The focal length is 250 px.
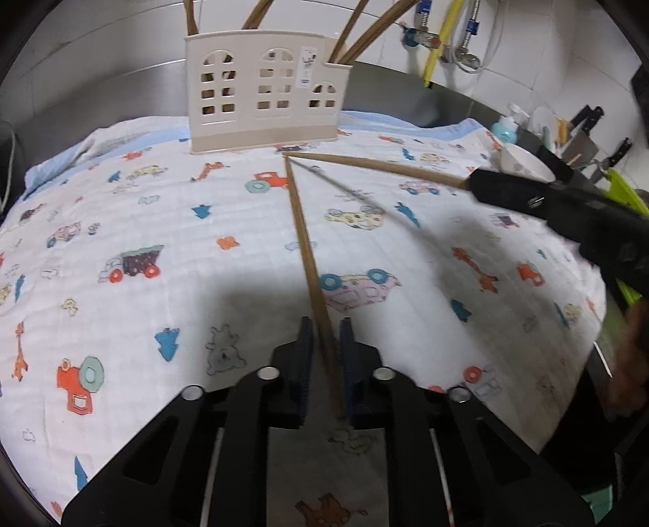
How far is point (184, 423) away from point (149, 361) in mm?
68

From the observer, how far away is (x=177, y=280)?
132 millimetres

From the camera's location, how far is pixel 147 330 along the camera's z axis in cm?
10.7

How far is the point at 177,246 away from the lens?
0.15m

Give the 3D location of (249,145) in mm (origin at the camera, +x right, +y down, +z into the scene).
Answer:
(-90, -137, 259)

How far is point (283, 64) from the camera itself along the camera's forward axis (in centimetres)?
19.8

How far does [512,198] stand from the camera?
89mm

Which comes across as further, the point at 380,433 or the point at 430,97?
the point at 430,97

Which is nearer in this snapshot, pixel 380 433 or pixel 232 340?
pixel 380 433

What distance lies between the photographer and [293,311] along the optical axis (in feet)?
0.44

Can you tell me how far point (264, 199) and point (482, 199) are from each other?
159mm

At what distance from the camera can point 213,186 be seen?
19.9 centimetres

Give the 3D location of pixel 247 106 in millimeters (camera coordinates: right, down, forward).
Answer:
(-86, -169, 223)

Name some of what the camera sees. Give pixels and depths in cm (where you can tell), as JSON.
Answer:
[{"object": "cream utensil holder", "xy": [264, 89], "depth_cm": 21.4}, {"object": "green rack", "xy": [626, 194]}]

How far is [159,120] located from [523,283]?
0.49 m

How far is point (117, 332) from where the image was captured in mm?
100

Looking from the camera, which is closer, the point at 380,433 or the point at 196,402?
the point at 196,402

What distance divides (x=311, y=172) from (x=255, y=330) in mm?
169
